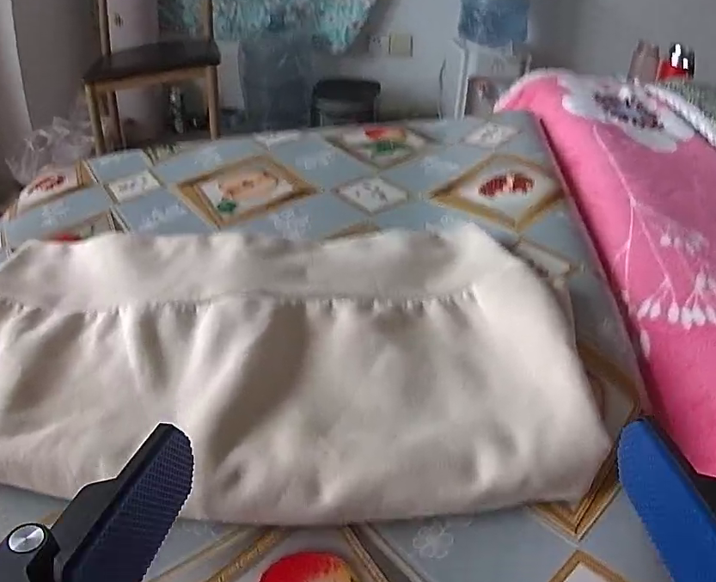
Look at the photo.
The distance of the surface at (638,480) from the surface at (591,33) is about 89.0 inches.
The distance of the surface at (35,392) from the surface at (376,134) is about 21.8 inches.
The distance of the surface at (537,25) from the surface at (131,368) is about 81.7 inches.
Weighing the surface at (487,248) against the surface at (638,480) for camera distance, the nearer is the surface at (638,480).
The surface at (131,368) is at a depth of 13.4 inches.
